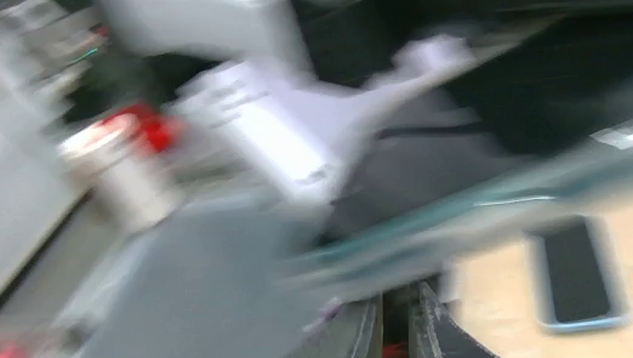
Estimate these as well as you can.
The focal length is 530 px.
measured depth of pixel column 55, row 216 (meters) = 2.996
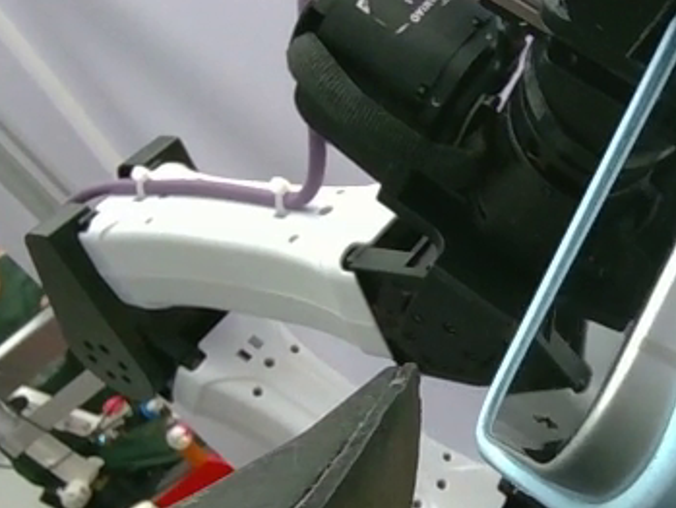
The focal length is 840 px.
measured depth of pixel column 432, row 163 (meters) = 0.275
